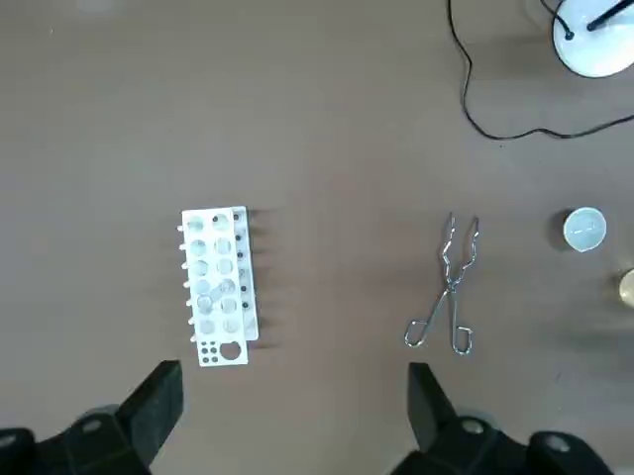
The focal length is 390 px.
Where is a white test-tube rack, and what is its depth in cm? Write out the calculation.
Position in the image: (219, 287)
Opposite edges: (211, 207), (227, 364)
Span in the image = sqrt((227 - 211)^2 + (364 - 207)^2) = 158 px
True span: about 22.0 cm
Depth = focal length * true span / span in the image = 390 * 22.0 / 158 = 54.3 cm
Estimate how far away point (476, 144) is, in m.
0.595
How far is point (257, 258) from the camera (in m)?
0.623
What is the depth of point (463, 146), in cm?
59.6
